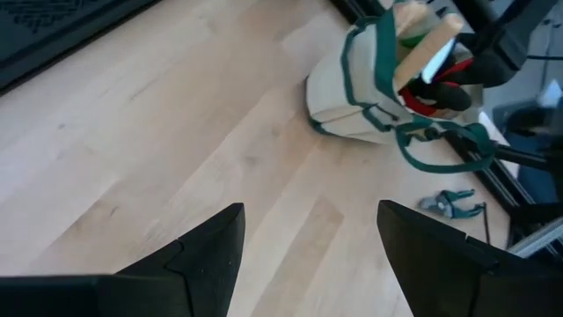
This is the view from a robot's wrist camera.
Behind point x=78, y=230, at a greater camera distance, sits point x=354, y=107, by 2.9 inches.
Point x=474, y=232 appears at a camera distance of 20.9 inches.
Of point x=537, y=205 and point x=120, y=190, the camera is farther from point x=537, y=205.
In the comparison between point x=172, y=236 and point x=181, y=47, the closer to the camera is point x=172, y=236.
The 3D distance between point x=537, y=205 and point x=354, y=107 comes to 20.7 inches.
